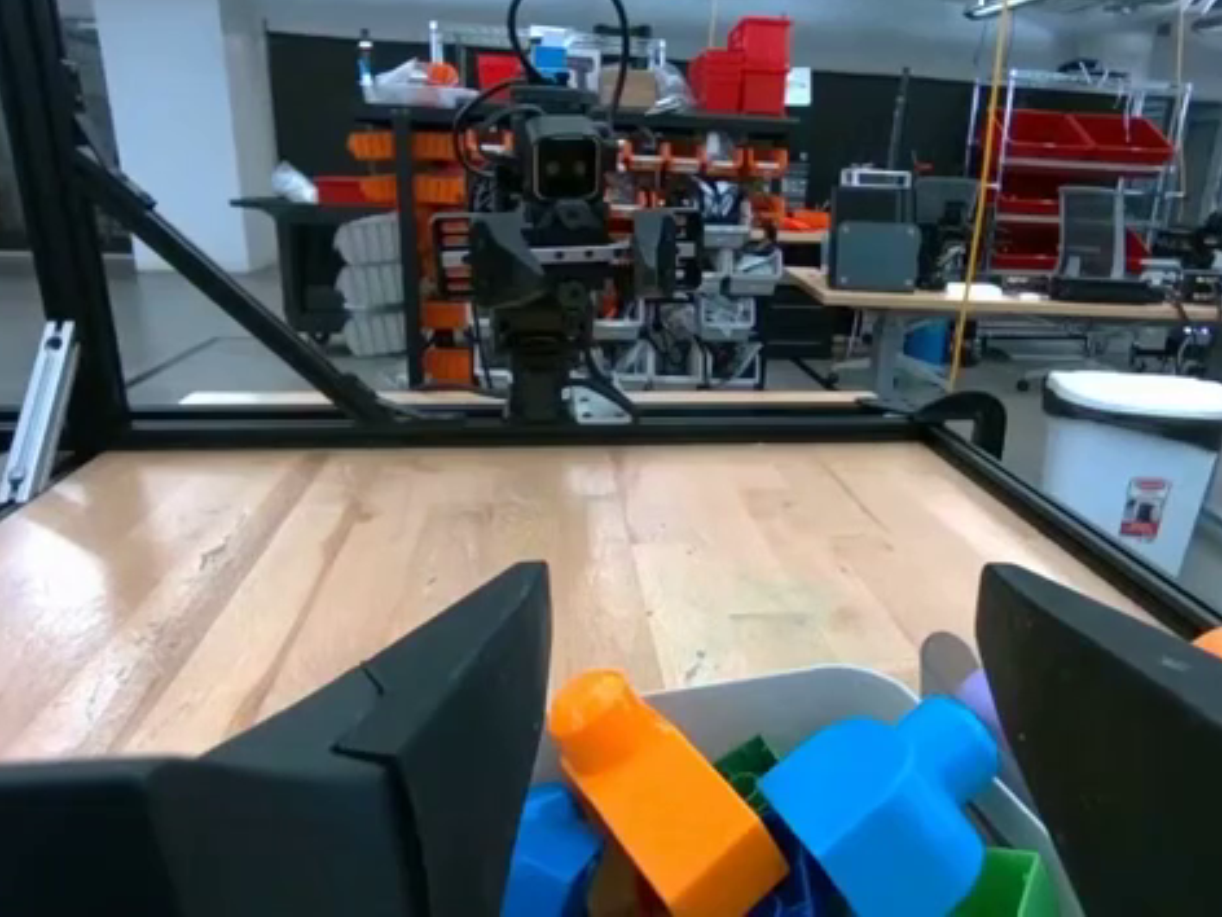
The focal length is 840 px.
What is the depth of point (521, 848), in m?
0.207
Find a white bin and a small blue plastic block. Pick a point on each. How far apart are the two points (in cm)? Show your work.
White bin: pixel (1137, 423), depth ≈ 198.7 cm
Small blue plastic block: pixel (868, 791), depth ≈ 20.5 cm
Difference in the image plane ≈ 103.8 cm
Depth difference = 198.7 − 20.5 = 178.2 cm
Distance = √(difference in the image plane² + depth difference²) = √(103.8² + 178.2²) = 206.2 cm
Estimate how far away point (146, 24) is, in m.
4.176
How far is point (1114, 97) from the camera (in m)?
4.866
